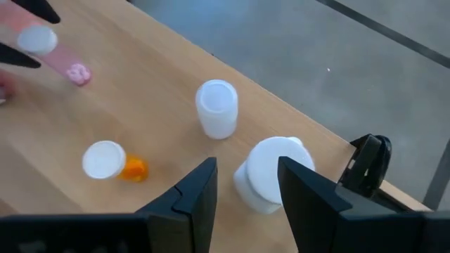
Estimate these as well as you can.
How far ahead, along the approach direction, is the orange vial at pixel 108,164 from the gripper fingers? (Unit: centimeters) 3.8
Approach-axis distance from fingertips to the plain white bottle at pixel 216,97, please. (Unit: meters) 0.070
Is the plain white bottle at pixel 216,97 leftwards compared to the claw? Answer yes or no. Yes
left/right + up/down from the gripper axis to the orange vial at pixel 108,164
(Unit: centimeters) left: 9.2 / down: 2.1
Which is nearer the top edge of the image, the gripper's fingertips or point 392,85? Point 392,85
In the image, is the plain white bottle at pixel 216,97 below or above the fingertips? Above
